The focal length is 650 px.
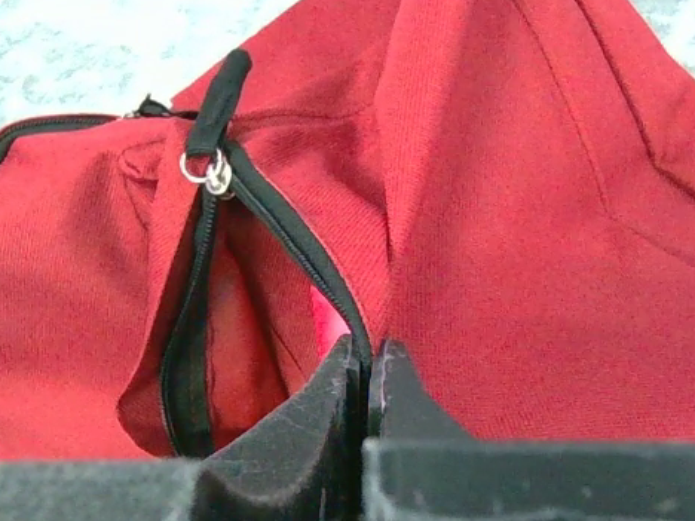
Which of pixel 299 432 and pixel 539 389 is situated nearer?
pixel 299 432

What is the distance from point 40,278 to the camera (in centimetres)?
24.3

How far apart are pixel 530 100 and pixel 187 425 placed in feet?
0.60

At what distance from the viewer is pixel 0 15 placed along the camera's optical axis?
1.406ft

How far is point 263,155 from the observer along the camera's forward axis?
21.2cm

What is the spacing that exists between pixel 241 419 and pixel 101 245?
3.19 inches

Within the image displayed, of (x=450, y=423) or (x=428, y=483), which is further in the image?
(x=450, y=423)

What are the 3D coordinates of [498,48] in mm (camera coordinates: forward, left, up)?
(265, -63, 88)

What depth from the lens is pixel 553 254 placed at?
0.784ft

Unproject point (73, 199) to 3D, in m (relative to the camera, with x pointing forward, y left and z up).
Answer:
(0.237, 0.097, 0.021)

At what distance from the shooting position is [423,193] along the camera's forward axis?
21.8 cm

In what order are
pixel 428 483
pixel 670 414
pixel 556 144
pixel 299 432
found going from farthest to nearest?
pixel 556 144 → pixel 670 414 → pixel 299 432 → pixel 428 483

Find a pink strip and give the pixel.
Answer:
(327,325)

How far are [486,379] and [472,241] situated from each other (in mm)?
50

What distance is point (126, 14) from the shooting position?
42.0 cm

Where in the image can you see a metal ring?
[190, 172]

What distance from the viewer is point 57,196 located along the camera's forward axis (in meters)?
0.24

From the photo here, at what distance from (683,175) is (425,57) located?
118mm

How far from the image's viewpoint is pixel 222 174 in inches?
7.71
